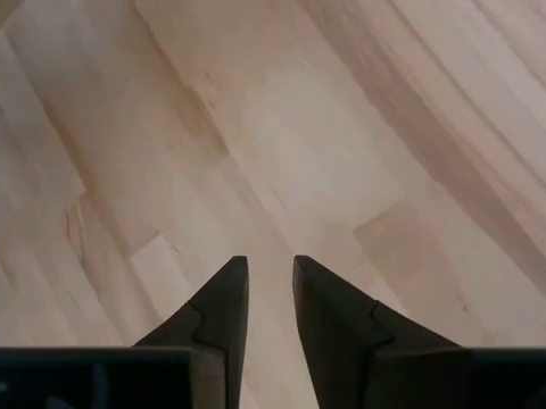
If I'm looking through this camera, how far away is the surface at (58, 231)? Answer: 349 mm
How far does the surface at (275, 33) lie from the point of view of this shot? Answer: 297 mm
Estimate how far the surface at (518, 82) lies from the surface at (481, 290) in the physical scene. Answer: 140 mm
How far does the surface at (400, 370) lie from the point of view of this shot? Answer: 54 mm
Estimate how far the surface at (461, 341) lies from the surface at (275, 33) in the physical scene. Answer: 266 mm
